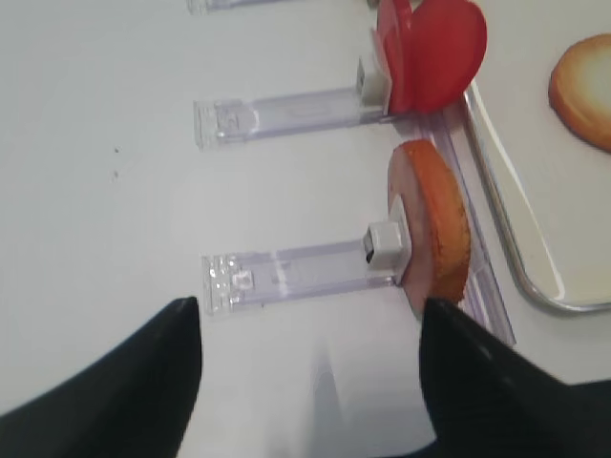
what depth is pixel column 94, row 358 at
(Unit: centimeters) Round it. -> 30 cm
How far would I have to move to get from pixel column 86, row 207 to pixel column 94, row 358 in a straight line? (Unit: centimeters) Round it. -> 11 cm
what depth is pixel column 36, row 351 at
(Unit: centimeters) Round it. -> 30 cm
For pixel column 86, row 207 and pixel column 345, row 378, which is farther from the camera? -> pixel column 86, row 207
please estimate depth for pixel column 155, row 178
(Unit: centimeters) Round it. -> 35 cm
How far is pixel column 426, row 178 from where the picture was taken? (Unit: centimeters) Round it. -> 23 cm
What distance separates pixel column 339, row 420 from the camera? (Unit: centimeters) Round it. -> 28 cm
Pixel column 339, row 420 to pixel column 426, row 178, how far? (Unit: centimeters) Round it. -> 15 cm
